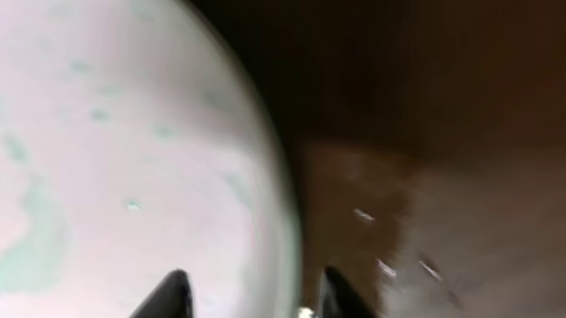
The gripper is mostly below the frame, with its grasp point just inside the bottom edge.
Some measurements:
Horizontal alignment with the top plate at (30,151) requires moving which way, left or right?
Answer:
Left.
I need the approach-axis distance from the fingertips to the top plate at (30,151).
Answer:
2.8 inches.
